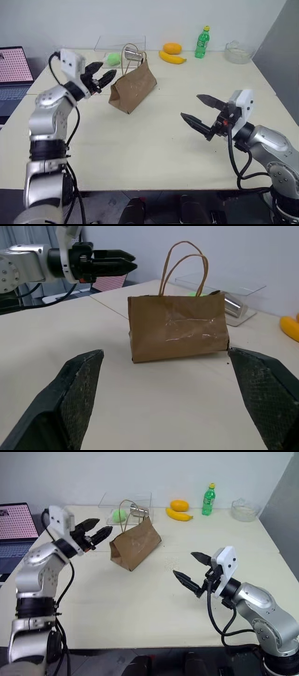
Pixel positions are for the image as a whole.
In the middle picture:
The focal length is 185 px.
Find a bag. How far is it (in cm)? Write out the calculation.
Position in the image: (177, 329)
Edge pixels: (127, 305), (224, 294)
Apparent size = √((224 − 127)² + (305 − 294)²) = 98 px
Real size ≈ 19.9 cm
Depth = focal length × real size / apparent size = 185 × 19.9 / 98 = 37.6 cm
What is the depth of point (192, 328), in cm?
38.3
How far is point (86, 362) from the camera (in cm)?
7.9
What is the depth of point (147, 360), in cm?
38.2
